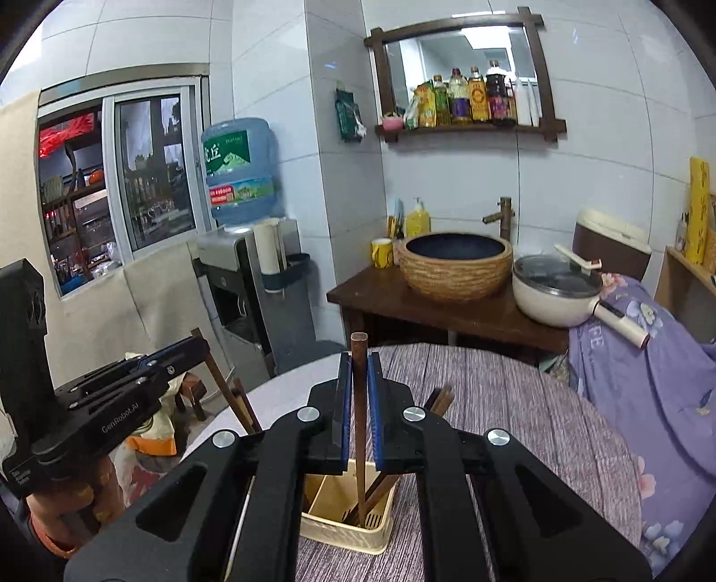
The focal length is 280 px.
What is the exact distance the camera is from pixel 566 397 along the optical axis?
0.390 metres

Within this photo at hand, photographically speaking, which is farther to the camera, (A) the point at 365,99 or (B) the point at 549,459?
(A) the point at 365,99

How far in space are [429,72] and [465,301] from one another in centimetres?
92.9

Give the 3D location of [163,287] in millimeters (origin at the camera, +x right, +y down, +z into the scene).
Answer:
(-776, -7, 903)

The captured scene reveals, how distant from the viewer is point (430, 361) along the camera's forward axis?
566 mm

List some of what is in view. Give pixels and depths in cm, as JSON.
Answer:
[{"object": "purple striped cloth", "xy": [514, 403], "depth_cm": 41.7}]

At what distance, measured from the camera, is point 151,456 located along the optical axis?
0.432m

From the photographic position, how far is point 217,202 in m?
0.849

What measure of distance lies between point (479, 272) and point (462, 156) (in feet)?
1.761

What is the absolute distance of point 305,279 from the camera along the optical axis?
1.112 m

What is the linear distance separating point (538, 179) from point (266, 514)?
1117 mm

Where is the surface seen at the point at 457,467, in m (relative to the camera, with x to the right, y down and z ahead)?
(0.025, 0.045, 0.056)

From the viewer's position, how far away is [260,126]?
0.811 meters

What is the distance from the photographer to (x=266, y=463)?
0.057m

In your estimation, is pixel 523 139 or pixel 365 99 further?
pixel 365 99

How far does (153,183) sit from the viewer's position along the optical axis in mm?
851

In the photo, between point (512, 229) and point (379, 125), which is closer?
point (512, 229)

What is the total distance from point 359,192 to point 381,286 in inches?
15.18
